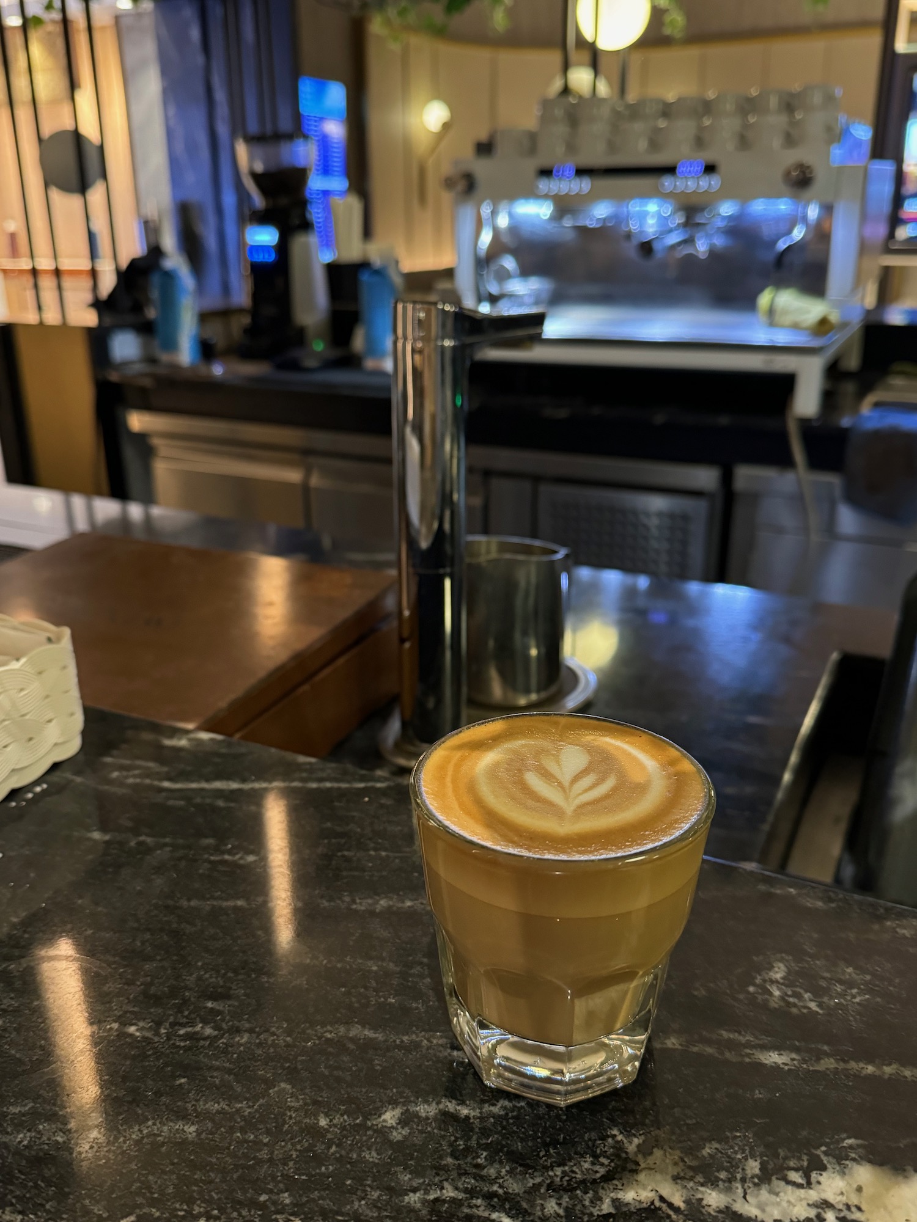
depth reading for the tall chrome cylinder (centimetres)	57
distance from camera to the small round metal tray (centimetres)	65
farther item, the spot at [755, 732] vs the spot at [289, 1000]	spot at [755, 732]
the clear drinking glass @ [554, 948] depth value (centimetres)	41
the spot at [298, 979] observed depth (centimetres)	46
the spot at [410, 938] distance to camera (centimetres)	48
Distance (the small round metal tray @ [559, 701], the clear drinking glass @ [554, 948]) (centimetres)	24
